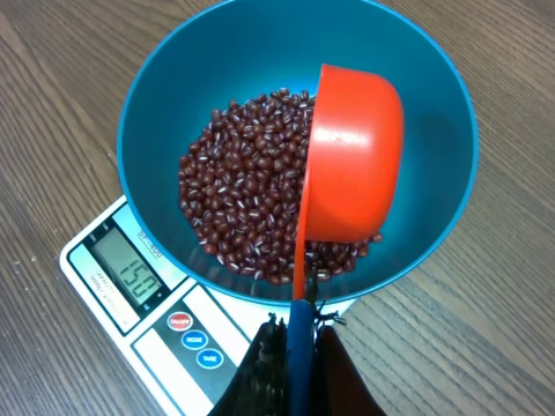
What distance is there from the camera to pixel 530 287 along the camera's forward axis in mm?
242

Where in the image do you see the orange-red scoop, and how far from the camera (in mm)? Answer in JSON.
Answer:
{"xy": [353, 151], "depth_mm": 109}

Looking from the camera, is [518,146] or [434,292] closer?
[434,292]

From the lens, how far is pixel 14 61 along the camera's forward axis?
0.327 metres

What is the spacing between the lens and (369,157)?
109 millimetres

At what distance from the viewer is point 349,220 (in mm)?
117

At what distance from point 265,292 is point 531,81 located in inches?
11.51

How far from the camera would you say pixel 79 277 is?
9.76 inches

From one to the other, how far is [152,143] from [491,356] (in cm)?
24.2

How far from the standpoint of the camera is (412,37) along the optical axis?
0.191 meters

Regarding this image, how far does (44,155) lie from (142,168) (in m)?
0.157

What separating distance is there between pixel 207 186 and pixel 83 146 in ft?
0.462

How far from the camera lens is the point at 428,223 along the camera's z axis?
7.02 inches

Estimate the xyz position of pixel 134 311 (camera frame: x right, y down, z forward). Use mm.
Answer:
(-87, 63, 238)

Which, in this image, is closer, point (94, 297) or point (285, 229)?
point (285, 229)

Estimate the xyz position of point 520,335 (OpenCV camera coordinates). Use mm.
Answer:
(160, 84, 233)

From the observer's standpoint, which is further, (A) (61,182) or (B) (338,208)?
(A) (61,182)

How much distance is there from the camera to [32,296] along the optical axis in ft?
0.857

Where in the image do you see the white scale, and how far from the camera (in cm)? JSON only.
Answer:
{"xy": [140, 290], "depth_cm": 24.0}

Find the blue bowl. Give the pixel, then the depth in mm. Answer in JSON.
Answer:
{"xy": [163, 105], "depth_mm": 206}
